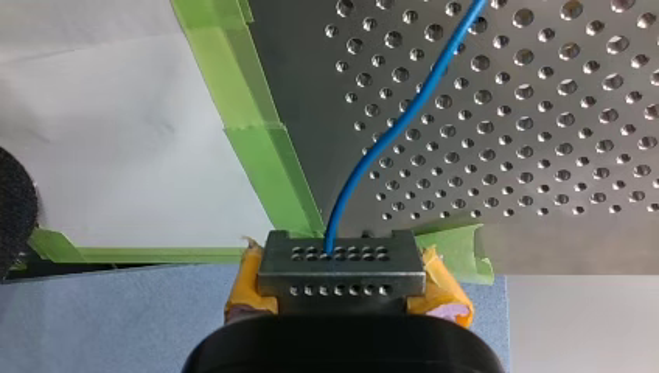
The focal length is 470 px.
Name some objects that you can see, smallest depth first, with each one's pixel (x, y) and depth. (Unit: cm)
1. green tape: [224, 50]; 26.4 cm
2. green tape: [456, 246]; 32.9 cm
3. white sheet: [115, 123]; 33.2 cm
4. black round object: [17, 190]; 41.2 cm
5. green tape: [50, 244]; 48.4 cm

